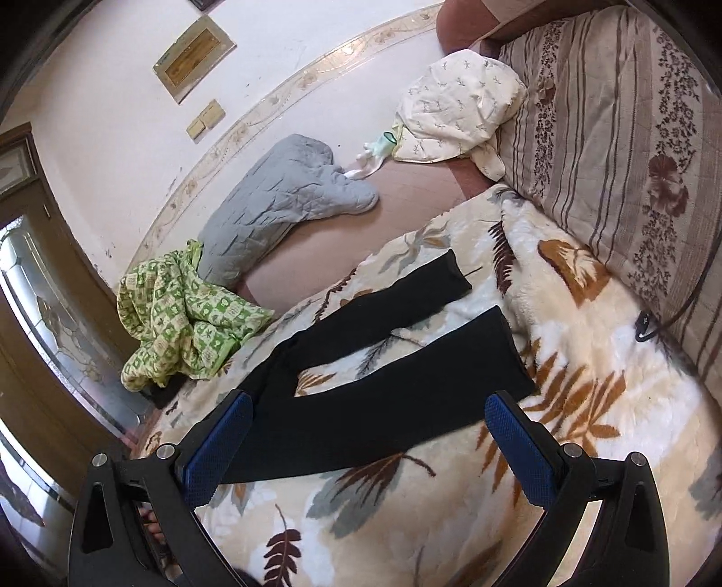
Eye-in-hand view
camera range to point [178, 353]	69.1 cm.
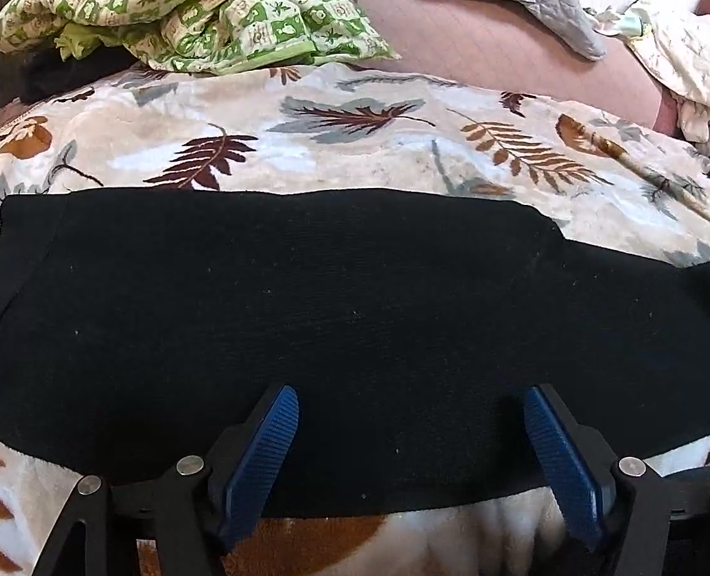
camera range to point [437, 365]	13.6 cm.
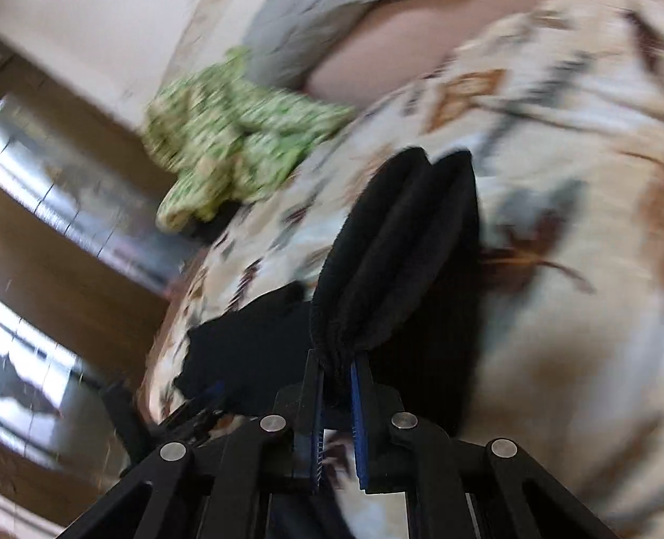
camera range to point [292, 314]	37.1 cm.
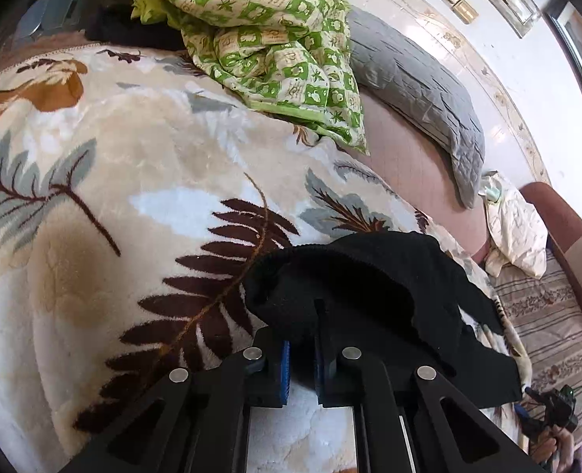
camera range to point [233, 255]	13.7 cm.
